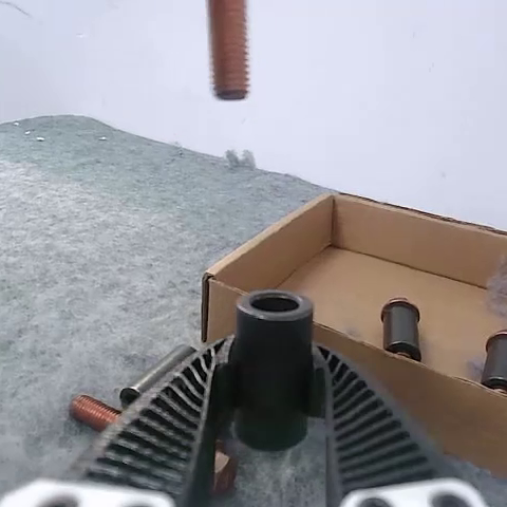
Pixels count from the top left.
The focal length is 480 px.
A ruler laid along the black sleeve would read about four centimetres.
The width of the black sleeve is two centimetres.
The black sleeve lies at roughly eleven centimetres from the camera.
The range from the camera to the loose bolt is twenty centimetres.
